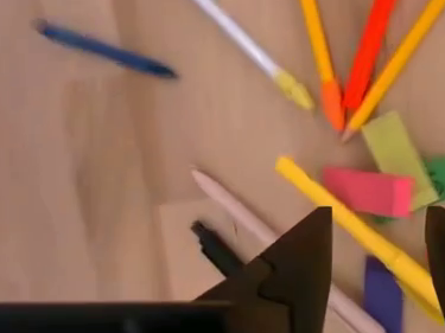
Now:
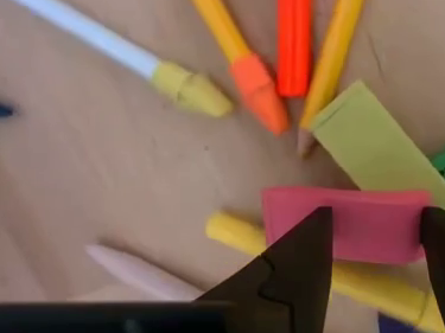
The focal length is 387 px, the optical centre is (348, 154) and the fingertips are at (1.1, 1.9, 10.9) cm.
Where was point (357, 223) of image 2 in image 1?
[372, 186]
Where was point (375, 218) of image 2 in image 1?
[383, 189]
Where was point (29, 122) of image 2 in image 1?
[183, 85]
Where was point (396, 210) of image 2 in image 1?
[396, 187]
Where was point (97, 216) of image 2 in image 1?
[205, 151]
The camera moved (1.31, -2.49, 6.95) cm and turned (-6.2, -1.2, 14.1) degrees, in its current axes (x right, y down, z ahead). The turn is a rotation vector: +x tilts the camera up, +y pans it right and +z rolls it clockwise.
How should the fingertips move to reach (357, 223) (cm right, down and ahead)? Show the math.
In image 1: (372, 186)
Lens distortion: small
Without the rotation = (372, 186) rotated by (6.2, 1.2, -14.1) degrees = (382, 137)
Shift in y = 137 - 223 = -86 px
Pixels from centre = 137 - 154 = -17 px
Depth = (focal length * move down - pixels from centre * move ahead) / shift = (387 * (-2.49) - (-17) * 6.95) / (-86) = (-963.63 - (-118.15)) / (-86) = -845.48 / (-86) = 9.8 cm
Right of the camera = (x - centre x) * depth / focal length = (357 - 348) * 9.8 / 387 = 0.2 cm
Down from the camera = (y - centre y) * depth / focal length = (223 - 154) * 9.8 / 387 = 1.7 cm
Offset = (right, down, depth) - fingertips = (0.2, 1.7, 9.8) - (1.1, 1.9, 10.9) = (-0.9, -0.2, -1.1) cm
Would the fingertips close on that exact spot? yes
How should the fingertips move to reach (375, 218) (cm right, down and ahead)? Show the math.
In image 1: (383, 189)
Lens distortion: small
Without the rotation = (383, 189) rotated by (6.2, 1.2, -14.1) degrees = (393, 137)
Shift in y = 137 - 218 = -81 px
Pixels from centre = 137 - 154 = -17 px
Depth = (focal length * move down - pixels from centre * move ahead) / shift = (387 * (-2.49) - (-17) * 6.95) / (-81) = (-963.63 - (-118.15)) / (-81) = -845.48 / (-81) = 10.4 cm
Right of the camera = (x - centre x) * depth / focal length = (375 - 348) * 10.4 / 387 = 0.7 cm
Down from the camera = (y - centre y) * depth / focal length = (218 - 154) * 10.4 / 387 = 1.7 cm
Offset = (right, down, depth) - fingertips = (0.7, 1.7, 10.4) - (1.1, 1.9, 10.9) = (-0.4, -0.2, -0.5) cm
Would the fingertips close on that exact spot? yes
